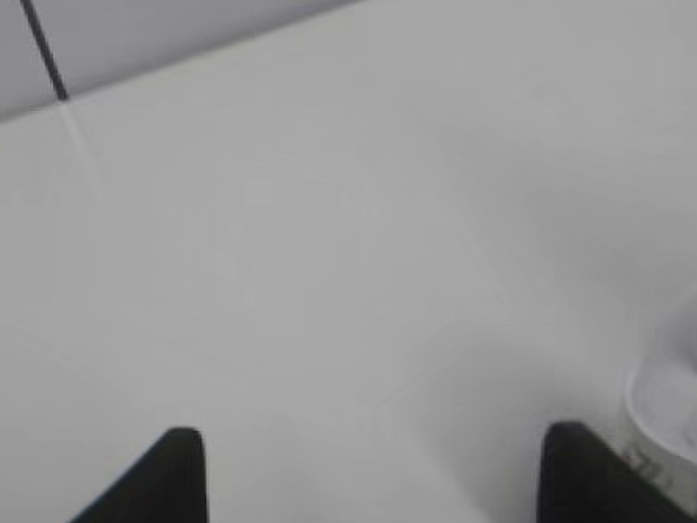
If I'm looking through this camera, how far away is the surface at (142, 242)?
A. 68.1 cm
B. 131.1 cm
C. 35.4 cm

C

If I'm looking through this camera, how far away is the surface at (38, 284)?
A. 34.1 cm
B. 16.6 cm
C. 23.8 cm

A

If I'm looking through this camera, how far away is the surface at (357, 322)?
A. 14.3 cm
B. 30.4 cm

B

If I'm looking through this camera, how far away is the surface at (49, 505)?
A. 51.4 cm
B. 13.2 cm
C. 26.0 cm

C

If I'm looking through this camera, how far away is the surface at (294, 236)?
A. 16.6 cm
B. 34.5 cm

B

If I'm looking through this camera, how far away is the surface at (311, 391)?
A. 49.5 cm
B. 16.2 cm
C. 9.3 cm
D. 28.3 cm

D

